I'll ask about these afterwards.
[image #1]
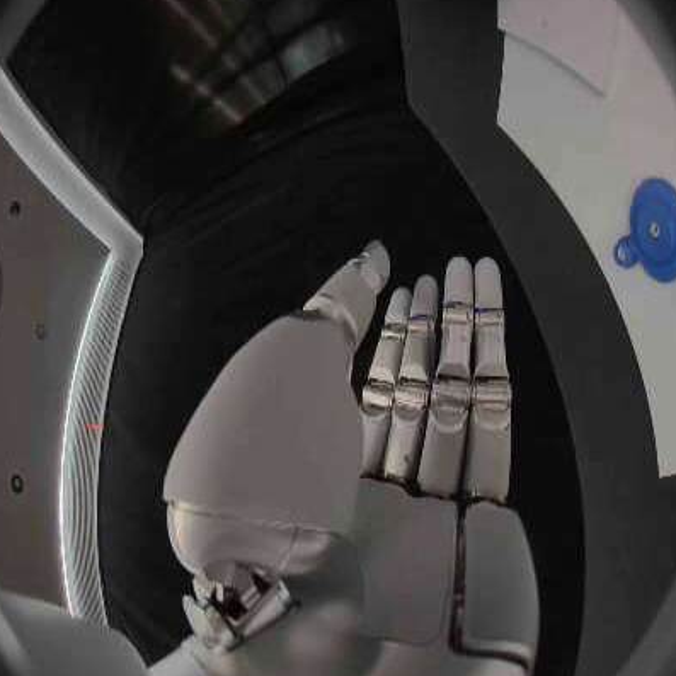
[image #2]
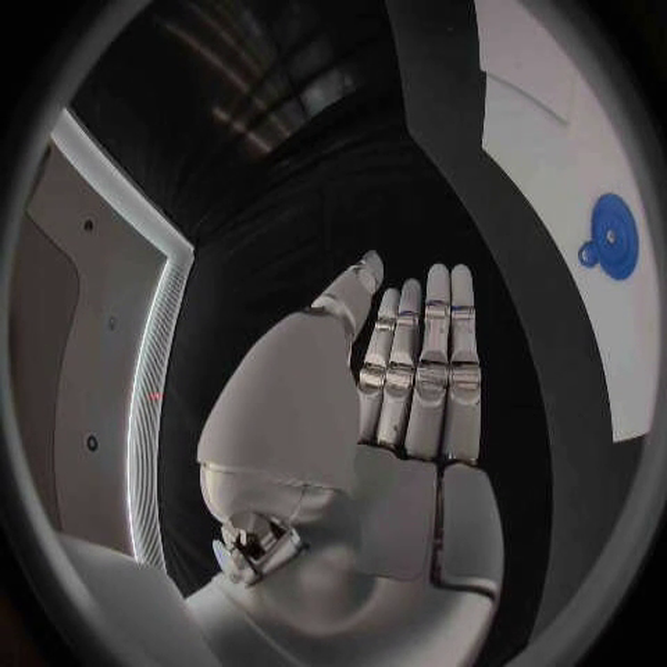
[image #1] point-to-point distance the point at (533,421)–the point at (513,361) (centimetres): 17
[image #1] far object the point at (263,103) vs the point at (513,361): point at (263,103)
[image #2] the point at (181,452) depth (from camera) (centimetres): 86
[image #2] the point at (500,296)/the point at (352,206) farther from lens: point at (352,206)
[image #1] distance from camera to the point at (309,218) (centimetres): 87
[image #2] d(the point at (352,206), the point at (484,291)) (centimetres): 66
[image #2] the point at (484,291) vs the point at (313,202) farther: point at (313,202)
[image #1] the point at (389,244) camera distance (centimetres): 74
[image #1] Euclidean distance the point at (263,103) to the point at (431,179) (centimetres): 91
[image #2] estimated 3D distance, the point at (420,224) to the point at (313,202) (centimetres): 57
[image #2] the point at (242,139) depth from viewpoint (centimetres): 88
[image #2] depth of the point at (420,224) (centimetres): 72
